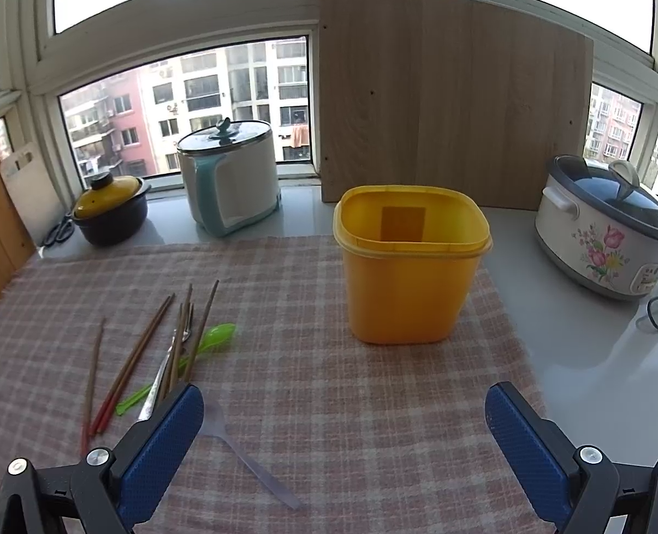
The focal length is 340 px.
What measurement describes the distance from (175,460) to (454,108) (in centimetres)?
61.7

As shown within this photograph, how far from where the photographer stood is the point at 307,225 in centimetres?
56.4

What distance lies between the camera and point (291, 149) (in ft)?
2.331

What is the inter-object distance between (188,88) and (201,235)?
1.138ft

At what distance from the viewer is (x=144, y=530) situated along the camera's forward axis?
0.638 feet

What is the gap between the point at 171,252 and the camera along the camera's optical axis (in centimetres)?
51.4

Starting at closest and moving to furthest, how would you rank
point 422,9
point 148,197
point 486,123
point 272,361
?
point 272,361 → point 422,9 → point 486,123 → point 148,197

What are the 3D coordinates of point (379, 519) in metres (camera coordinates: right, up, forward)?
(0.039, -0.204, 0.214)

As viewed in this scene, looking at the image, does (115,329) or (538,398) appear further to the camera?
(115,329)

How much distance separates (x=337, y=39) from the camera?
472 mm

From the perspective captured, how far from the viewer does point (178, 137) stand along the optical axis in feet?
2.217

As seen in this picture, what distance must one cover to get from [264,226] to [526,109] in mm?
536

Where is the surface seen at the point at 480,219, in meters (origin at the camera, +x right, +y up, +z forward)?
(0.146, 0.048, 0.300)

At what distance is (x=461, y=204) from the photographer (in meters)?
0.336

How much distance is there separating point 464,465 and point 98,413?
0.386 m

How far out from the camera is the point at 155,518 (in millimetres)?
206

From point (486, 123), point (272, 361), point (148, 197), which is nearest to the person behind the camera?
point (272, 361)

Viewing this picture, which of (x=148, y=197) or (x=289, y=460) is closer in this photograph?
(x=289, y=460)

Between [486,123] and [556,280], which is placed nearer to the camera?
[556,280]

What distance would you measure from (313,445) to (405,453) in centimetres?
8.4

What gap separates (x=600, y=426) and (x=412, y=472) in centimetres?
22.9

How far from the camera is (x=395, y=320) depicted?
12.89 inches

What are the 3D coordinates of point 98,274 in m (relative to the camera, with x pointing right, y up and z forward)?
(-0.395, -0.007, 0.476)
